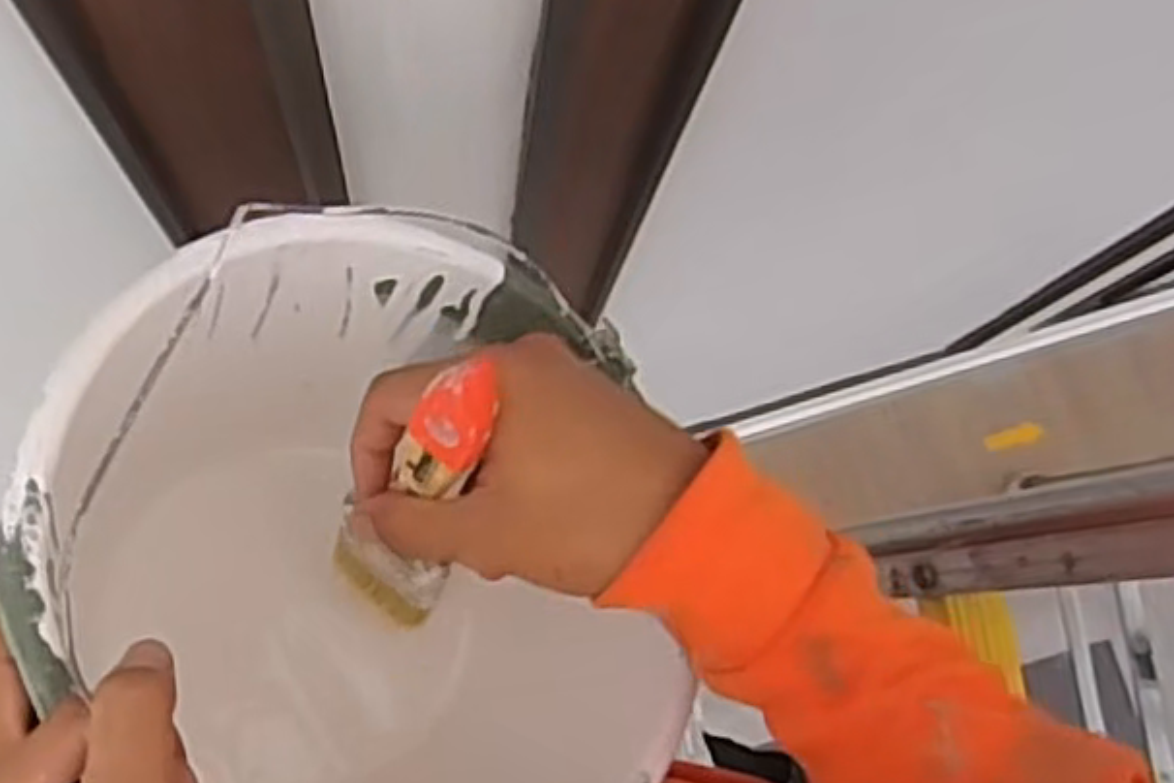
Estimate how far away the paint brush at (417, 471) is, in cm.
43.8
